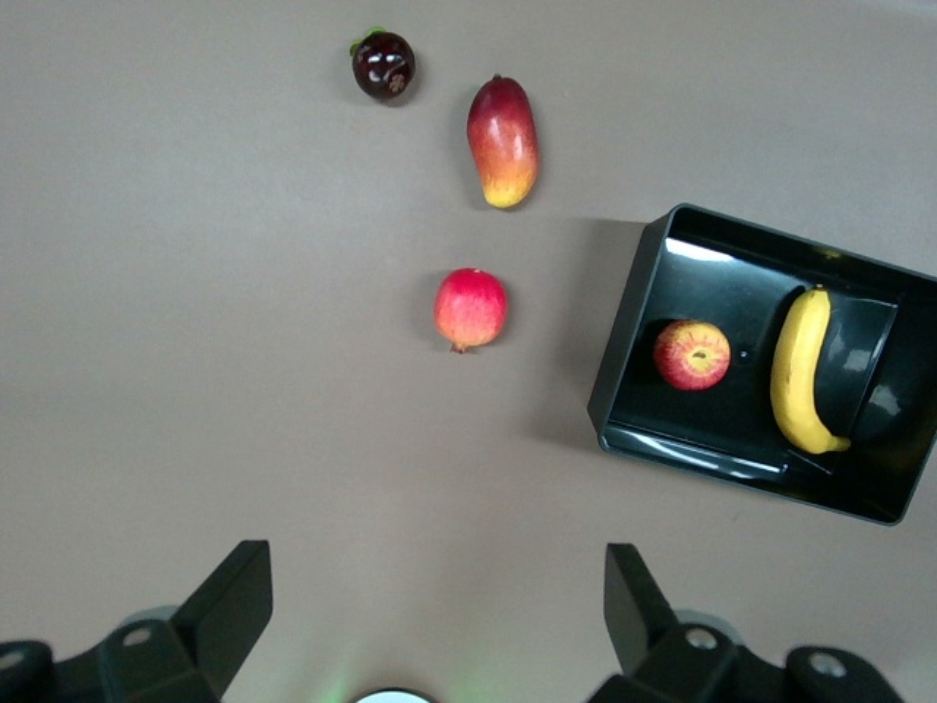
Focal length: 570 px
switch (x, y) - Not in view
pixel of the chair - Not in frame
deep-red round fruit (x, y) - column 472, row 309
